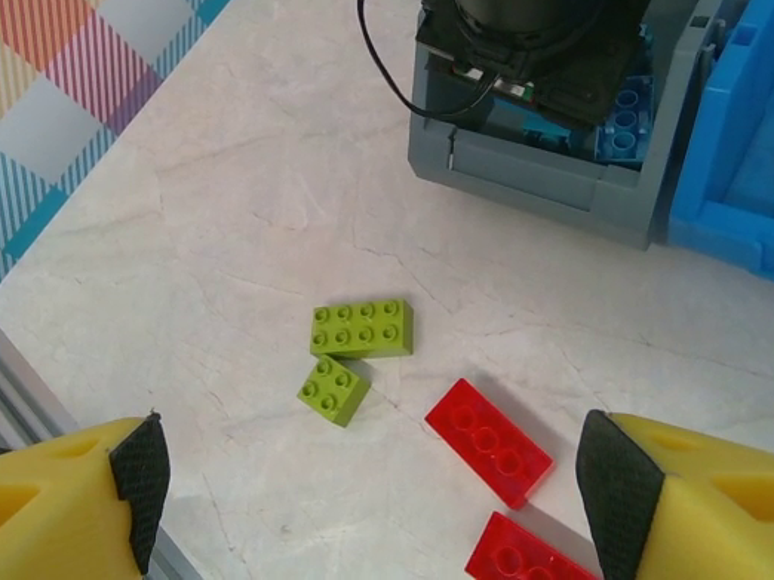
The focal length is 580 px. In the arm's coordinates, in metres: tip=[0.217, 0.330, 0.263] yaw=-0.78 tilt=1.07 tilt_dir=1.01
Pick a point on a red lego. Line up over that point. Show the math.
Red lego: pixel (509, 462)
Spot straight below the gripper: (553, 544)
Gap right in the picture ≈ -0.015 m
Gap up in the picture ≈ 0.038 m
Picture right, in the arm's axes = (cos(yaw), sin(yaw)) = (cos(-0.78), sin(-0.78)) = (0.711, -0.703)
Picture up, in the arm's axes = (-sin(yaw), cos(yaw)) = (0.703, 0.711)
Move = gap right * picture right + gap up * picture up = -0.015 * (0.711, -0.703) + 0.038 * (0.703, 0.711) = (0.016, 0.038) m
Goal = tip + move = (0.217, 0.330) + (0.016, 0.038) = (0.233, 0.368) m
Length of the move = sqrt(0.016^2 + 0.038^2) = 0.041 m
Lined up already (within 0.02 m)? 0.041 >= 0.02, so no
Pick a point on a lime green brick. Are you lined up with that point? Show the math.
Lime green brick: pixel (374, 328)
Spot straight below the gripper: (553, 544)
Gap right in the picture ≈ -0.088 m
Gap up in the picture ≈ 0.123 m
Picture right, in the arm's axes = (cos(yaw), sin(yaw)) = (cos(-0.78), sin(-0.78)) = (0.711, -0.703)
Picture up, in the arm's axes = (-sin(yaw), cos(yaw)) = (0.703, 0.711)
Move = gap right * picture right + gap up * picture up = -0.088 * (0.711, -0.703) + 0.123 * (0.703, 0.711) = (0.024, 0.149) m
Goal = tip + move = (0.217, 0.330) + (0.024, 0.149) = (0.241, 0.479) m
Length of the move = sqrt(0.024^2 + 0.149^2) = 0.151 m
Lined up (within 0.02 m)? 0.151 >= 0.02, so no
